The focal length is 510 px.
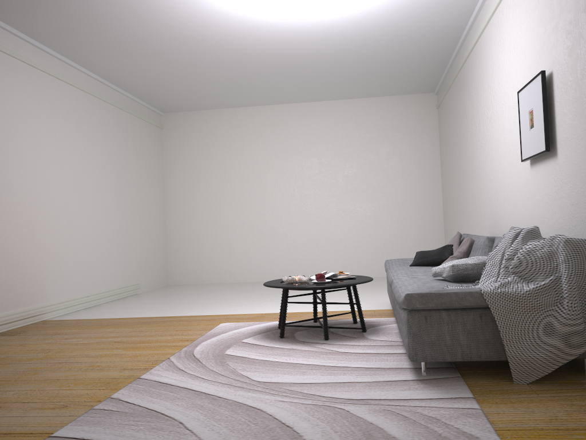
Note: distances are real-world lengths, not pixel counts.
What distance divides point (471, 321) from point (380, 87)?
20.7 feet

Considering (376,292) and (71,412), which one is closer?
(71,412)

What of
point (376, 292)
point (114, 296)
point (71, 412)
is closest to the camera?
point (71, 412)

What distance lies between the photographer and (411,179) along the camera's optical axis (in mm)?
8998

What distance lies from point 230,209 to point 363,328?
5.60 m

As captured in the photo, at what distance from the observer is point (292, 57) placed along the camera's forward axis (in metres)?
6.81

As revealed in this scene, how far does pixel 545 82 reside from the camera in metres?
3.57

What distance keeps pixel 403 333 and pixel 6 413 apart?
2226mm

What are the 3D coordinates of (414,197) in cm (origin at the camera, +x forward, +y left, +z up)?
(900, -179, 40)

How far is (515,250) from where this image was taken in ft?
9.79

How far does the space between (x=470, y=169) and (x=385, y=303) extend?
2.08 meters

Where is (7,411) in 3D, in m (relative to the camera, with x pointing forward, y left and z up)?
(2.66, 1.61, -1.00)

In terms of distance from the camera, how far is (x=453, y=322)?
2.82 meters

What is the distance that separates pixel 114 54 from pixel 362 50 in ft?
10.4

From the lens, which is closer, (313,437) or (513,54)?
(313,437)

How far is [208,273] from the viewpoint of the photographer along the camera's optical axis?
369 inches

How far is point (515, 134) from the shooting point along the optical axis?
4.47 meters

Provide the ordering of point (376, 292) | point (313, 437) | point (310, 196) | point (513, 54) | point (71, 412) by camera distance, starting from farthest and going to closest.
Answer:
point (310, 196), point (376, 292), point (513, 54), point (71, 412), point (313, 437)

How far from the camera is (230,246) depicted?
933 centimetres

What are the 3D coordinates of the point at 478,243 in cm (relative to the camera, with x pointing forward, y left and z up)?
(459, -149, -20)

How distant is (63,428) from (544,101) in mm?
3535

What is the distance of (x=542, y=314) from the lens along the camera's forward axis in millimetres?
2719
